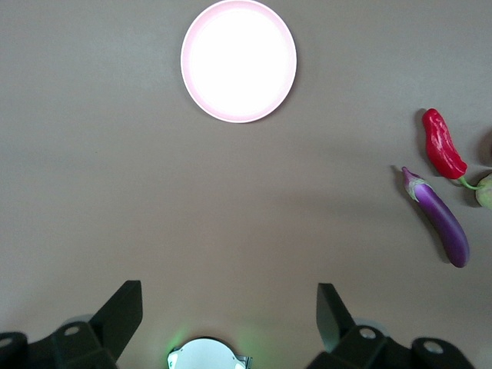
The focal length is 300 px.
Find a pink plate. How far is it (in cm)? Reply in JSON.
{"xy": [238, 53], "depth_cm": 51.8}
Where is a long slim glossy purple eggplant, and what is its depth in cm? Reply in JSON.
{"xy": [451, 234], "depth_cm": 56.1}
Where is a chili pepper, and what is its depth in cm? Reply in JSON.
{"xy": [443, 155], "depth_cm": 52.3}
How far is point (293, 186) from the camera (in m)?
0.59
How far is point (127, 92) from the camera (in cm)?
55.1
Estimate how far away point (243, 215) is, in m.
0.61
